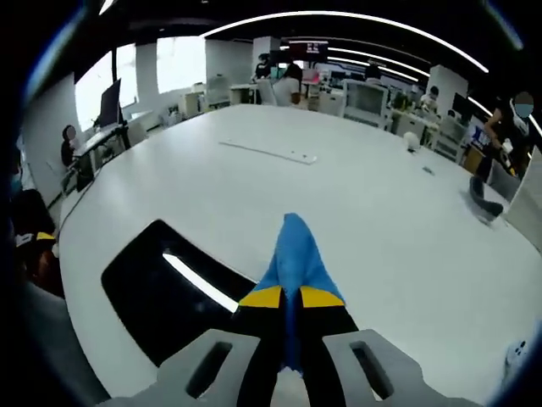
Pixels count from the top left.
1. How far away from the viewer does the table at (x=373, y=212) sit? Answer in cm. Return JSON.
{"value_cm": 28.9}
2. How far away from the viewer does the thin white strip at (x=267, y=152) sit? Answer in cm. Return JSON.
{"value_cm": 44.6}
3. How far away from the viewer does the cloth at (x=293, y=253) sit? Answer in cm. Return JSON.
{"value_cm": 11.8}
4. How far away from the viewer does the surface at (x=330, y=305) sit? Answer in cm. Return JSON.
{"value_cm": 8.4}
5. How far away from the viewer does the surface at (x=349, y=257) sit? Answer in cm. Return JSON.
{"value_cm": 22.1}
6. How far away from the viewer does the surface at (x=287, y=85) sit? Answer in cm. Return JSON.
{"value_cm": 162.6}
